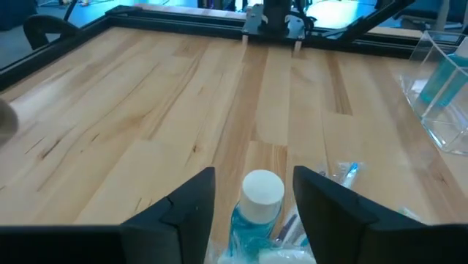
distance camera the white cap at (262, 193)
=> 12.4 cm
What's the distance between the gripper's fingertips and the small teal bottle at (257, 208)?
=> 2.5 cm
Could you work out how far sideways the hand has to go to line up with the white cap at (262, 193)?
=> Right by 0.4 cm
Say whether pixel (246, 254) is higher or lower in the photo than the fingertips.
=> Lower
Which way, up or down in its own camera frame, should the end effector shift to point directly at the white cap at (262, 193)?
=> Down
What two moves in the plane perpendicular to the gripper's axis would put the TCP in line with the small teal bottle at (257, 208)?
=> Right by 0.2 cm; down by 2.4 cm
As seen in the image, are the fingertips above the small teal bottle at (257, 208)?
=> Yes
